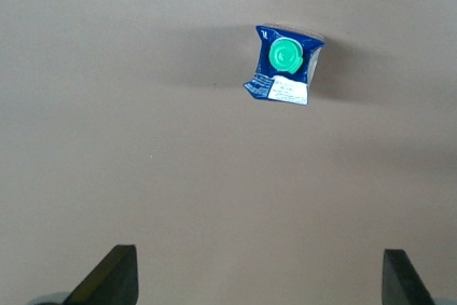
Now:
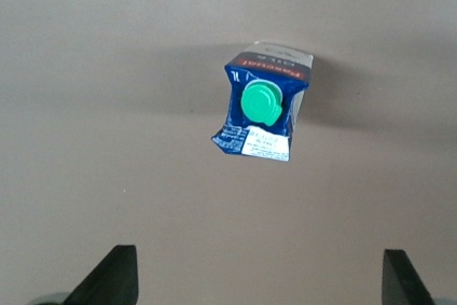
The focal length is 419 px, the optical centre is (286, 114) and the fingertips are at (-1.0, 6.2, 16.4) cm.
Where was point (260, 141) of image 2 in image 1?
[283, 88]
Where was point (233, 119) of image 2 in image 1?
[262, 69]
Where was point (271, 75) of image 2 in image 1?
[293, 35]
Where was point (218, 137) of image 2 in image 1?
[249, 83]
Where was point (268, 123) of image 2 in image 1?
[291, 71]
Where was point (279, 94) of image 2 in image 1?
[300, 48]
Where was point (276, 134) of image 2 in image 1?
[297, 81]
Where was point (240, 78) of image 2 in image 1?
[268, 36]
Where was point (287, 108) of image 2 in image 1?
[307, 60]
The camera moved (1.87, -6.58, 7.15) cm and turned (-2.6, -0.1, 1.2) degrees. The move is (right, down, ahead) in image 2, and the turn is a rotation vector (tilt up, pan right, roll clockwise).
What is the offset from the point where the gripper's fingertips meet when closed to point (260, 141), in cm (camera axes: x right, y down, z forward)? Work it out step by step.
Same point in image 1: (283, 88)
Lens distortion: small
Corrected for the turn = (283, 88) rotated by (2.6, 0.1, -1.2) degrees = (283, 69)
Parallax in y = 69 - 141 = -72 px
Pixels from centre = 69 - 114 = -45 px
Depth = (focal length * move down - pixels from centre * move ahead) / parallax = (419 * (-6.58) - (-45) * 7.15) / (-72) = (-2757.02 - (-321.75)) / (-72) = -2435.27 / (-72) = 33.8 cm
Right of the camera = (x - centre x) * depth / focal length = (260 - 286) * 33.8 / 419 = -2.1 cm
Down from the camera = (y - centre y) * depth / focal length = (141 - 114) * 33.8 / 419 = 2.2 cm
Offset = (right, down, depth) - fingertips = (-2.1, 2.2, 33.8) - (-1.0, 6.2, 16.4) = (-1.1, -4.0, 17.4) cm
Between the fingers? no
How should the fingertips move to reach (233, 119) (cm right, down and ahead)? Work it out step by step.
Same point in image 1: (262, 69)
Lens distortion: small
Corrected for the turn = (262, 69) rotated by (2.6, 0.1, -1.2) degrees = (261, 50)
Parallax in y = 50 - 119 = -69 px
Pixels from centre = 50 - 114 = -64 px
Depth = (focal length * move down - pixels from centre * move ahead) / parallax = (419 * (-6.58) - (-64) * 7.15) / (-69) = (-2757.02 - (-457.6)) / (-69) = -2299.42 / (-69) = 33.3 cm
Right of the camera = (x - centre x) * depth / focal length = (233 - 286) * 33.3 / 419 = -4.2 cm
Down from the camera = (y - centre y) * depth / focal length = (119 - 114) * 33.3 / 419 = 0.4 cm
Offset = (right, down, depth) - fingertips = (-4.2, 0.4, 33.3) - (-1.0, 6.2, 16.4) = (-3.2, -5.8, 16.9) cm
Between the fingers? no
